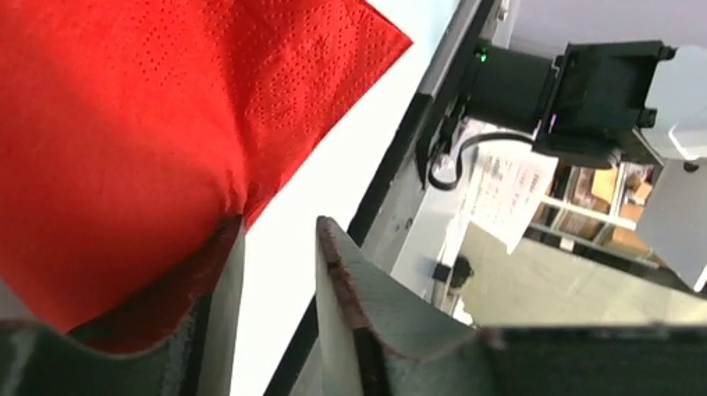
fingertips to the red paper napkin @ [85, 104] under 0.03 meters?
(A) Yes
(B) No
(B)
